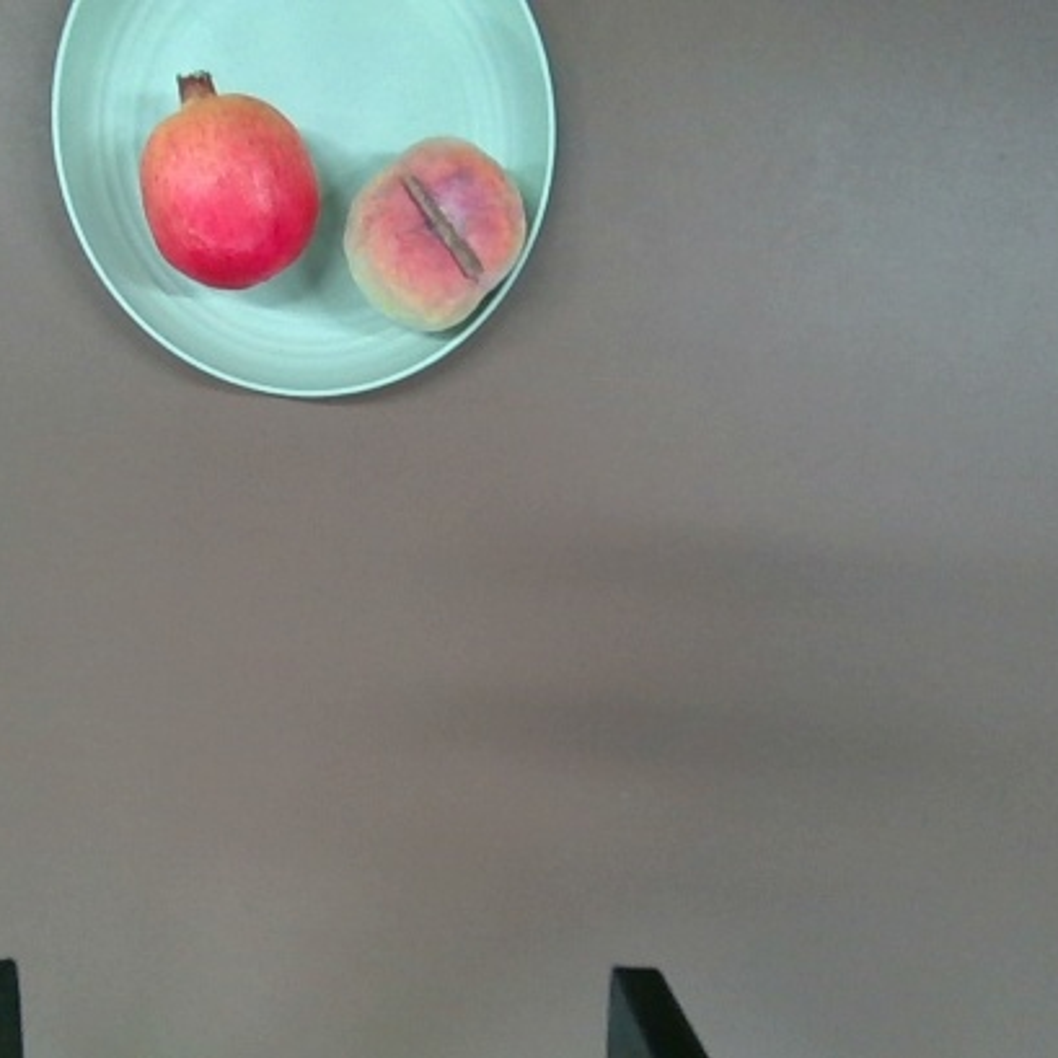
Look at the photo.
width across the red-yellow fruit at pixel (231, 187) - 7.4 centimeters.
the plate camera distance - 46.4 centimeters.
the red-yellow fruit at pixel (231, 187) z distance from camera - 40.5 centimeters.
